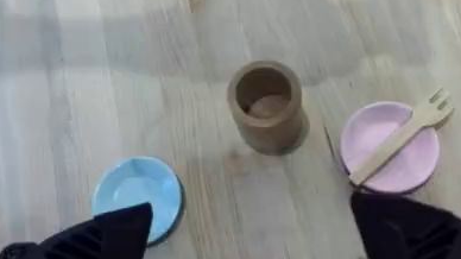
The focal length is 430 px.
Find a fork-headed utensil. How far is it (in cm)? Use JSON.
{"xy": [404, 134], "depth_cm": 35.5}
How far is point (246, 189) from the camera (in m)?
0.376
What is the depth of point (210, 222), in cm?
37.1
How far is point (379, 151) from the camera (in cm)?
35.5
